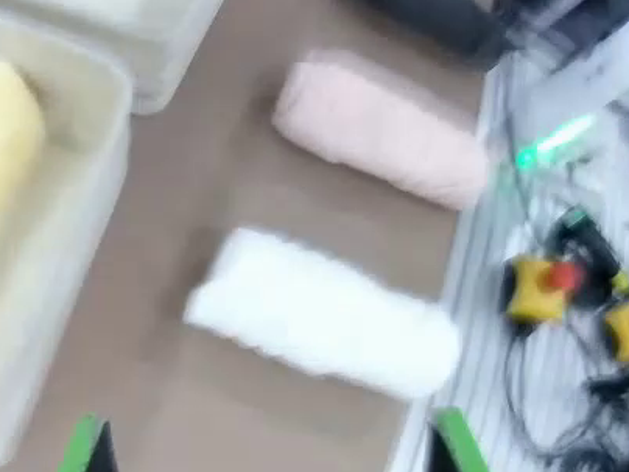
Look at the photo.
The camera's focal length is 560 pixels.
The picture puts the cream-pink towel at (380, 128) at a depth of 488 mm.
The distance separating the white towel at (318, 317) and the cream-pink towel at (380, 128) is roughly 180 mm.
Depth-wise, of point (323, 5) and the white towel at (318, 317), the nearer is the white towel at (318, 317).
